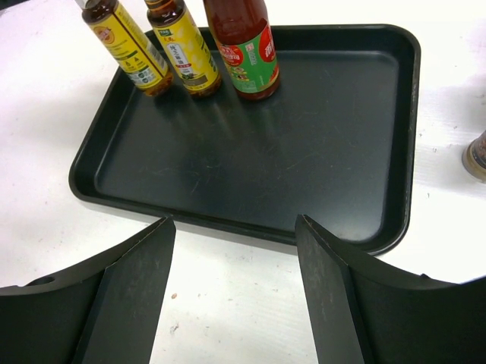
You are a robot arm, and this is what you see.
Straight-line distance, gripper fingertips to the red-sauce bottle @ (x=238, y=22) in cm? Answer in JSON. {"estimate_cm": 17.9}
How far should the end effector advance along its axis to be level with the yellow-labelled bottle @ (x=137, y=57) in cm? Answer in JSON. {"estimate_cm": 23.1}
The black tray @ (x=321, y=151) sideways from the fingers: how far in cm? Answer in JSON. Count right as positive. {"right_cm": 8.1}
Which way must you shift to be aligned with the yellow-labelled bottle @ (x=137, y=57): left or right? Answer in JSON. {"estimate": "left"}
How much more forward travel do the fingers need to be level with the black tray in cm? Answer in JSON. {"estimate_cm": 13.1}
